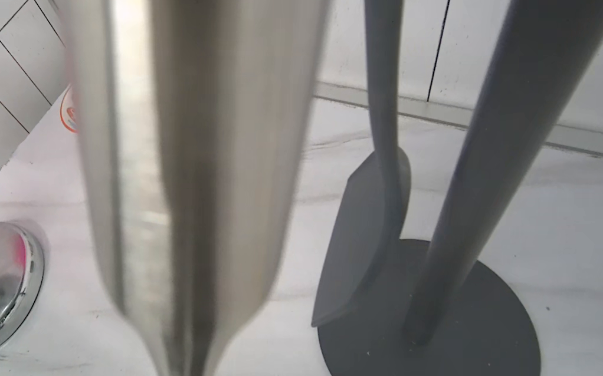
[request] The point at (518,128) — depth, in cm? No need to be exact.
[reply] about 14 centimetres
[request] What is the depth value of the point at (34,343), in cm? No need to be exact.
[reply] about 34 centimetres
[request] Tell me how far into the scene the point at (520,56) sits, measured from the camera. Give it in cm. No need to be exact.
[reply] about 12 centimetres
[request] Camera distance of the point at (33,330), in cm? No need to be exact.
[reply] about 35 centimetres
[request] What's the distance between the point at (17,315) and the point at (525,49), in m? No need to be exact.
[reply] about 0.44 metres
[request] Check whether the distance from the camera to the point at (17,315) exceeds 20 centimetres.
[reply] yes
